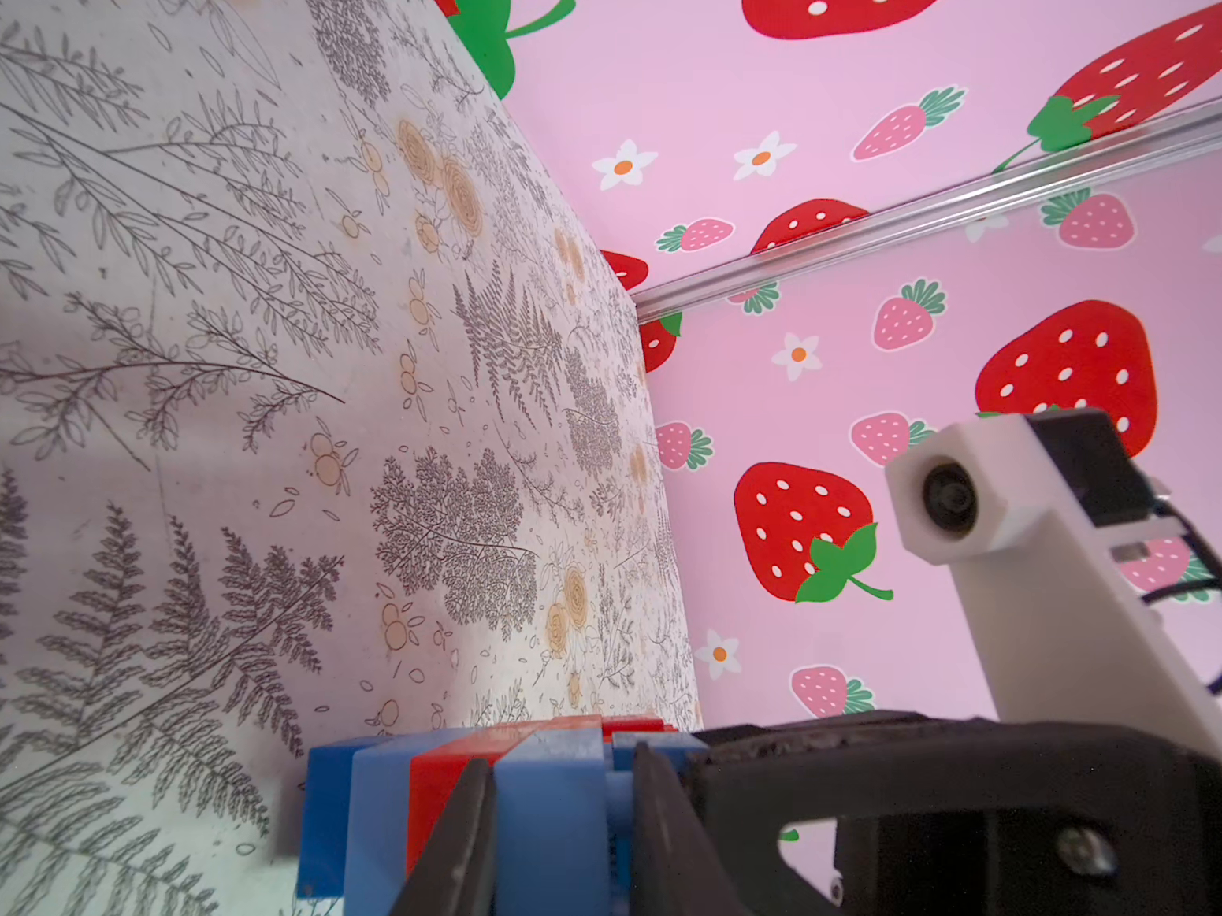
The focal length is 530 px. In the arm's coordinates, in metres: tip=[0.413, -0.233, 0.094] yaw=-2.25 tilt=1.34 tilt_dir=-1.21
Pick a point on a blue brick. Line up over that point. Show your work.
Blue brick: at (547, 842)
Where the gripper would land: (448, 776)
Error right in the image ≈ -0.015 m, ignoring height (the point only appears right of the landing spot because of the viewpoint)
Error up in the image ≈ -0.010 m
Image right, in the arm's axes = (cos(yaw), sin(yaw)) = (cos(-2.25), sin(-2.25)) = (-0.628, -0.778)
Image up, in the arm's axes = (-sin(yaw), cos(yaw)) = (0.778, -0.628)
Move = error right × image right + error up × image up = -0.015 × (-0.628, -0.778) + (-0.010) × (0.778, -0.628) = (0.002, 0.018) m
Goal = tip + move = (0.413, -0.233) + (0.002, 0.018) = (0.415, -0.215) m
Distance to move = √(0.002² + 0.018²) = 0.018 m
Already lined up (within 0.02 m)? 0.018 < 0.02, so yes
